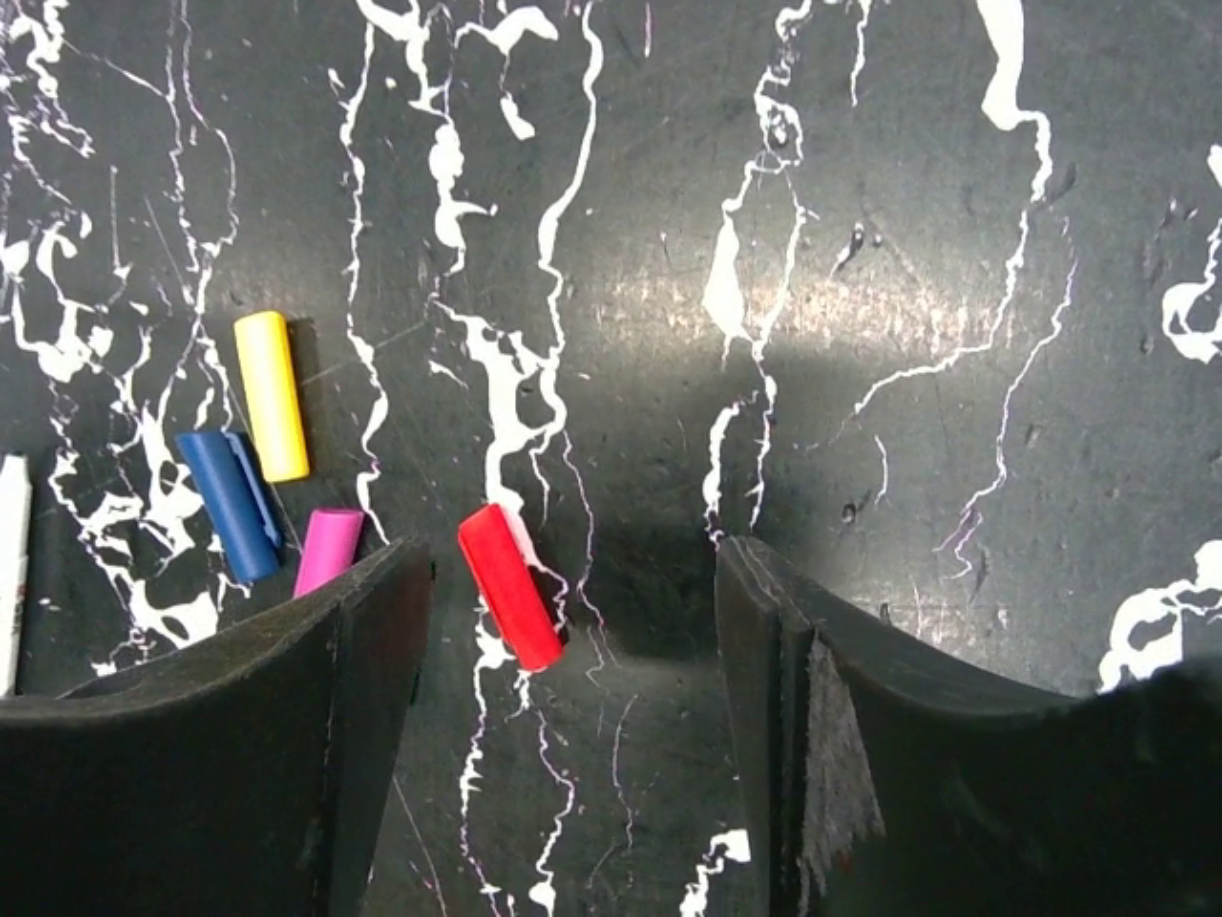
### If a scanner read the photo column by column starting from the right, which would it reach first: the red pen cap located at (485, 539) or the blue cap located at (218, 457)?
the red pen cap

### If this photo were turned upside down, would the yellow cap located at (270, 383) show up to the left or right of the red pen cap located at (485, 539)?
right

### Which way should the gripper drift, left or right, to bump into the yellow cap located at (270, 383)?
left

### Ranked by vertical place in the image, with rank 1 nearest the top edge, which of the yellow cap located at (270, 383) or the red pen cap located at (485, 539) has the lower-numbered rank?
the yellow cap

